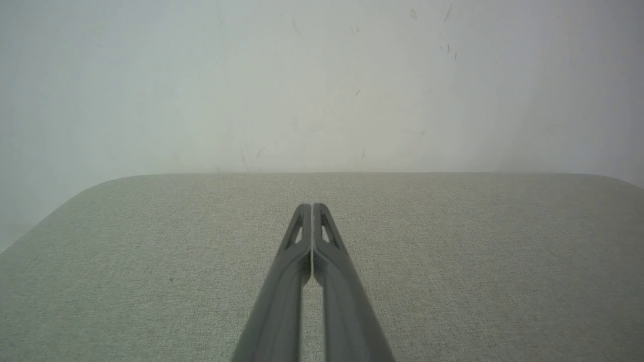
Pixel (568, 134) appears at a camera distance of 57 cm.
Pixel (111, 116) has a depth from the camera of 49 cm.
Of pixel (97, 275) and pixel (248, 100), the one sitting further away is pixel (248, 100).
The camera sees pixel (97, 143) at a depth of 51 cm.
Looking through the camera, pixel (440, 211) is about 33 cm away.
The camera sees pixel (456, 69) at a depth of 48 cm.
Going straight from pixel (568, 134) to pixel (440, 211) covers 52 cm.
